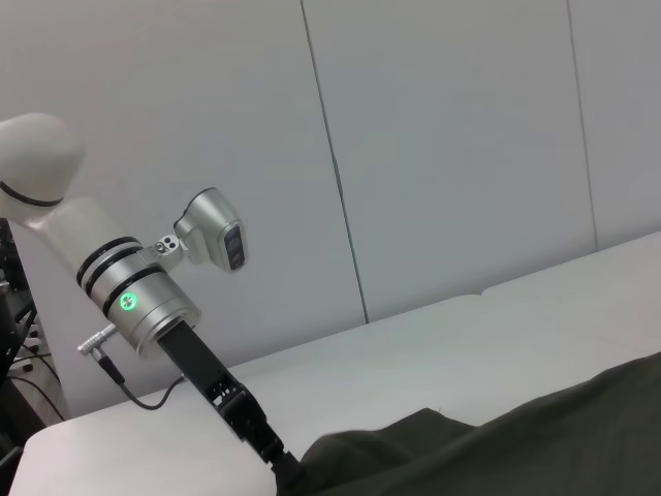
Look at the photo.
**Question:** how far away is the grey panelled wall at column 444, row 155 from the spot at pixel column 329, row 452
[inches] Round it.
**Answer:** around 19 inches

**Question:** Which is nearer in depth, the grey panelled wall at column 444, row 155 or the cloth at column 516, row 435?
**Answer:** the cloth

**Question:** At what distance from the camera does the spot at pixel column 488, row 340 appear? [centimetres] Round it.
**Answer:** around 72 centimetres

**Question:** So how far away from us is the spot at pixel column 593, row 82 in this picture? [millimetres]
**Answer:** around 917 millimetres

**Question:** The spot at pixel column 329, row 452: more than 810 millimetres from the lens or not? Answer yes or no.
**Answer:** no

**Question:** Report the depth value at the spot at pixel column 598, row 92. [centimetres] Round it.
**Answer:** around 92 centimetres

